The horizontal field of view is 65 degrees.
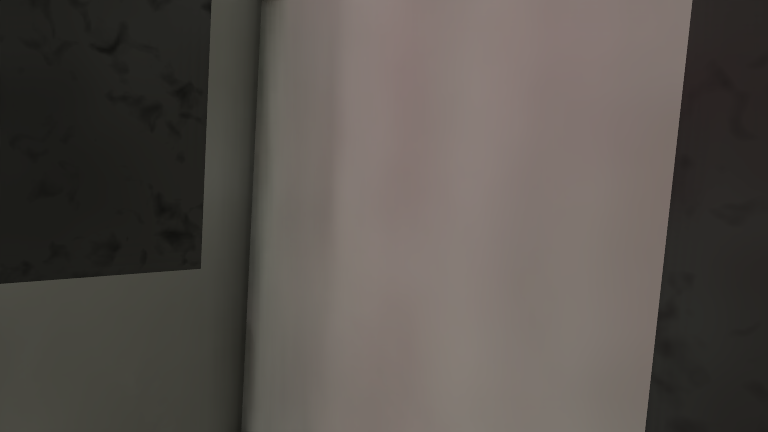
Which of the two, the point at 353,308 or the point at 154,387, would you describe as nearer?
the point at 353,308

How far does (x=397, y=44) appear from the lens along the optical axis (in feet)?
1.613

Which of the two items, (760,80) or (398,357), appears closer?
(760,80)

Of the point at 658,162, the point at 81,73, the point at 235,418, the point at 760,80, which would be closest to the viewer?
the point at 760,80

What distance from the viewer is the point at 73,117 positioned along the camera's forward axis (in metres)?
0.534

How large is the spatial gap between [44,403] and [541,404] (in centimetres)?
43.8

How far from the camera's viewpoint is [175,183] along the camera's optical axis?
0.603 m

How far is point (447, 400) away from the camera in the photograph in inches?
17.95

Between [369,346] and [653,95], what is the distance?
0.999 feet

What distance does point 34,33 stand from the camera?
50.7 cm

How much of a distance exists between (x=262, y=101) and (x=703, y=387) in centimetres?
49.1

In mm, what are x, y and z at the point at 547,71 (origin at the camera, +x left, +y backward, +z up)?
(-105, -389, 93)

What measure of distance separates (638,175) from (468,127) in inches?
5.17

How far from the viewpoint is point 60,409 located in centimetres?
55.4

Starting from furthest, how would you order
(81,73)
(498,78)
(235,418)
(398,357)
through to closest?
(235,418), (81,73), (398,357), (498,78)

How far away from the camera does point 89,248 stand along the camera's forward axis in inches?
21.87

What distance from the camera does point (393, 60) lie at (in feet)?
1.625

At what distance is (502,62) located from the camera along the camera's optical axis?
1.362ft

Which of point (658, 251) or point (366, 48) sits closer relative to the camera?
point (658, 251)

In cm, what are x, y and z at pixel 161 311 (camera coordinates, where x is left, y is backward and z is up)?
(22.4, -60.8, -9.6)

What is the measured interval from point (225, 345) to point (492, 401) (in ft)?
1.132

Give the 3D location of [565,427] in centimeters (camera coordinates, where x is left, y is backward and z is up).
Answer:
(-11.5, -38.3, -13.4)

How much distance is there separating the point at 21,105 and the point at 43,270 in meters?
0.143
